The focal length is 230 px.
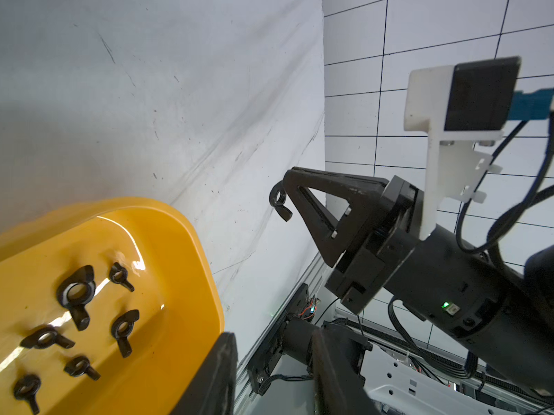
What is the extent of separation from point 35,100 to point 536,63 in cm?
56.5

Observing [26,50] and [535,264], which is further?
[535,264]

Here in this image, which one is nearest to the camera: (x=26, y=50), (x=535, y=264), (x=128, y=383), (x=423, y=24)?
(x=26, y=50)

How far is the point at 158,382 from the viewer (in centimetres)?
17.9

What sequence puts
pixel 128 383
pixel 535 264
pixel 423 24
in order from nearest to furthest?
pixel 535 264 → pixel 128 383 → pixel 423 24

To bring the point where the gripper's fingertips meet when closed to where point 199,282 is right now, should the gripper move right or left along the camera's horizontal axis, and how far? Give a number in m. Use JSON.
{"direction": "left", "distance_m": 0.053}

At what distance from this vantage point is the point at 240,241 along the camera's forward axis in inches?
12.19

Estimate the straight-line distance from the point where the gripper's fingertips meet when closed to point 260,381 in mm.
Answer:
353

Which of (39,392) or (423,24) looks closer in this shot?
(39,392)

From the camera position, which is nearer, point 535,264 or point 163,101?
point 535,264

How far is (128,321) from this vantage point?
17.3 cm

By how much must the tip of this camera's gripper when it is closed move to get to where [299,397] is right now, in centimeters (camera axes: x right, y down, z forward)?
(1.0, -0.5, -3.5)

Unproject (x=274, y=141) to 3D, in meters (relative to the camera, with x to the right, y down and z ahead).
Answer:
(-0.005, -0.090, 0.343)

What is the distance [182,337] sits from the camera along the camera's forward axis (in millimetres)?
194

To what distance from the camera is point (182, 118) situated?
0.679ft

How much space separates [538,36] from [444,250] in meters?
0.398

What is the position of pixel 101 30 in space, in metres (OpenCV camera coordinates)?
(-0.115, -0.108, 0.146)

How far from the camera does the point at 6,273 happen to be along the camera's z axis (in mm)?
119

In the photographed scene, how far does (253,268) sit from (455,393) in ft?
1.045

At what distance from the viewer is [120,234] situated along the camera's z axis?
0.540 feet

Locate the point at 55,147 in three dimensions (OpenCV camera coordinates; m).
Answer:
(-0.136, -0.035, 0.135)

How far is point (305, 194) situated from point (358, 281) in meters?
0.074

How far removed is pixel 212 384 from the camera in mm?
62

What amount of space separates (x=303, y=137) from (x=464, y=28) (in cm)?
27.8

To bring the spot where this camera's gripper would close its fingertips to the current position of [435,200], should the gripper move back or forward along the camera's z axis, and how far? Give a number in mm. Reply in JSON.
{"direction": "forward", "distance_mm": 28}

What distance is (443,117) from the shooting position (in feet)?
0.360

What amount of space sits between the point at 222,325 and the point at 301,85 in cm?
34.3
